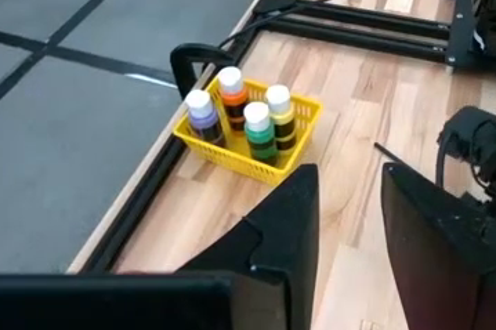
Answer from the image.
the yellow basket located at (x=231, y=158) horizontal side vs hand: Left.
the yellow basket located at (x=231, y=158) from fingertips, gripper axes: Left by 10.9 cm, down by 17.8 cm, forward by 37.4 cm.
